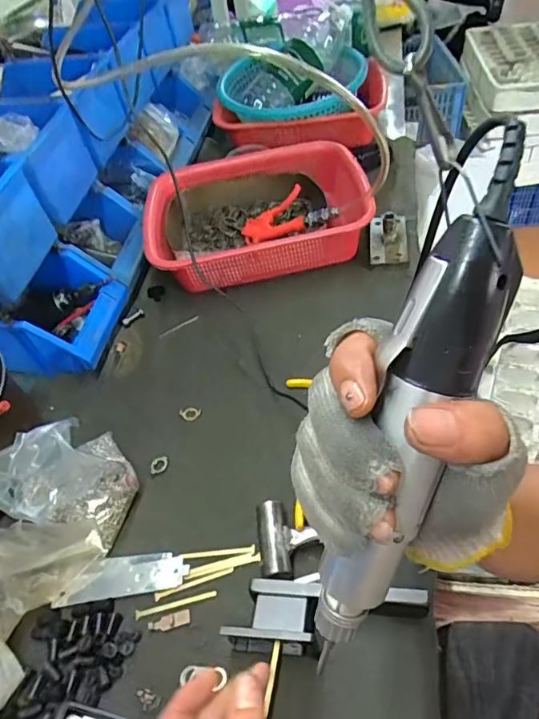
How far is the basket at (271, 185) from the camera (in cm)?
83.2
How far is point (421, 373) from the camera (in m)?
0.196
